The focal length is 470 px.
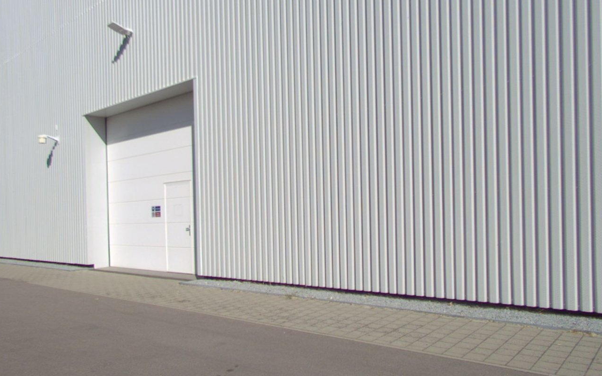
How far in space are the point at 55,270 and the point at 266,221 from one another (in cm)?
806

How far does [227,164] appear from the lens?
959 cm

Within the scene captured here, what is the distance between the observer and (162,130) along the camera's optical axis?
1208 cm

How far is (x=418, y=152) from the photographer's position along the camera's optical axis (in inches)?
275

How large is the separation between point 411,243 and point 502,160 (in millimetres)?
1681

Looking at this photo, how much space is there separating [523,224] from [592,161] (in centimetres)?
104

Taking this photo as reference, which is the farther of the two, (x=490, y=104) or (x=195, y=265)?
(x=195, y=265)

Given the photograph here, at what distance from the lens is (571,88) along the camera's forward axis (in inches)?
231

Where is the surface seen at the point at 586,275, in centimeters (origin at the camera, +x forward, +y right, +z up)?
(567, 339, -101)

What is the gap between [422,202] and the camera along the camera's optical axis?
696cm

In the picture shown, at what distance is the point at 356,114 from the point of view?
7.69m

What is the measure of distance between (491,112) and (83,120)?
11283 mm

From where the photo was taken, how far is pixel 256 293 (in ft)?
27.0

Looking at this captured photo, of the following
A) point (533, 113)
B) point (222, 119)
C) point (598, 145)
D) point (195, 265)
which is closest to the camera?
point (598, 145)

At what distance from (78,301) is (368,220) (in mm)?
5418

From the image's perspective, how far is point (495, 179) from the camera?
6.33 m

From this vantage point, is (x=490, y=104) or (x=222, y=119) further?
(x=222, y=119)

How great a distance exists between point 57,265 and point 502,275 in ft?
44.0

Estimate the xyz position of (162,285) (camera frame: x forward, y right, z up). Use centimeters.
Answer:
(976, -294, -201)

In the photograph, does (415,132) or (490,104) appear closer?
(490,104)

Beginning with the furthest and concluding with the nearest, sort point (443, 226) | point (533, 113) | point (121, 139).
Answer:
point (121, 139)
point (443, 226)
point (533, 113)

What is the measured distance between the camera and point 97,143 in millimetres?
13708

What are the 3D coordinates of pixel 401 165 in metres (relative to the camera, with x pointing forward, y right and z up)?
(7.18, 1.51, 0.33)
